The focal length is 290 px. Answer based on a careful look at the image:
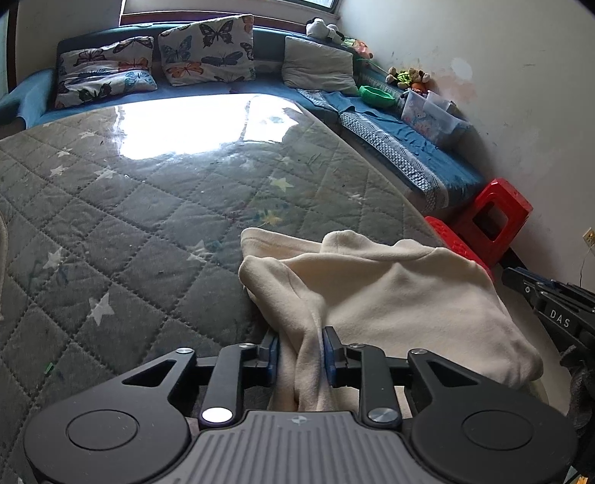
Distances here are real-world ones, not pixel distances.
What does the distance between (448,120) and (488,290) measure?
1.720m

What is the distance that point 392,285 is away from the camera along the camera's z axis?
0.218 meters

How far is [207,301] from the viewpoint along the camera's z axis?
0.190 meters

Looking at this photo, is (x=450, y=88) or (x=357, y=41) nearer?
(x=450, y=88)

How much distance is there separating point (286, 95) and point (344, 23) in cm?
163.9

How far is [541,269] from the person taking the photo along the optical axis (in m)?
1.342

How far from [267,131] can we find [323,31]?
2101 mm

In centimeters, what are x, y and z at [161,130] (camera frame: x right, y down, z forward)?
(-18.7, -15.8, 33.9)

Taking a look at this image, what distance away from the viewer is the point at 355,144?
1.578m

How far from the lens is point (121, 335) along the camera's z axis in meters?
0.154

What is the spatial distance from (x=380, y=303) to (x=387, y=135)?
1.493 metres

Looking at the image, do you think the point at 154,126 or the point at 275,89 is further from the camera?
the point at 275,89

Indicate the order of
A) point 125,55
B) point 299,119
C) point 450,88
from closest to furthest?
point 299,119, point 125,55, point 450,88

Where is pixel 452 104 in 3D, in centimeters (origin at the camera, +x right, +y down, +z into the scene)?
(100.9, -93.4, 151.5)

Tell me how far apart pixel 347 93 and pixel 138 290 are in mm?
2107

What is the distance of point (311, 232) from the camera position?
269 millimetres

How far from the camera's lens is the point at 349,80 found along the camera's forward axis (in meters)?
1.904

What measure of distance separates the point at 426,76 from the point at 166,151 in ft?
7.108

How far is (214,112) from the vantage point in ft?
1.345

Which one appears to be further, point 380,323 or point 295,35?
point 295,35

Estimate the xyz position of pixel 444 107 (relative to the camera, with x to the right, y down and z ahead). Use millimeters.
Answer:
(961, -906, 1543)

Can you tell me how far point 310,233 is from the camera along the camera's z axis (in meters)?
0.267

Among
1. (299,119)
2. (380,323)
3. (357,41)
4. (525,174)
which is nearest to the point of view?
(380,323)
